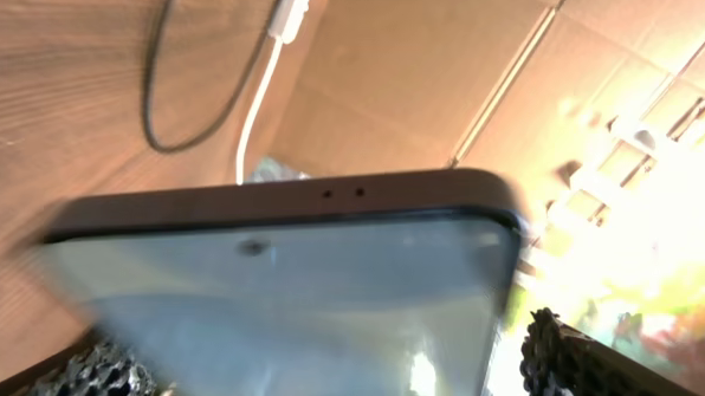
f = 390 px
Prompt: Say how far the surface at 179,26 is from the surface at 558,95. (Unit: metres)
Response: About 0.866 m.

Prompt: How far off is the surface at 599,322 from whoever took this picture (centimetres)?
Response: About 116.8 cm.

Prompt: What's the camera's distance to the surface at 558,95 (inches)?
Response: About 35.0 in.

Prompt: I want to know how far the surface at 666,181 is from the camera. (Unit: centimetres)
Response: About 96.1 cm.

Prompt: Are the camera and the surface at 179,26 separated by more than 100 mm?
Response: Yes.

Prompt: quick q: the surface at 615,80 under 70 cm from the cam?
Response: No.

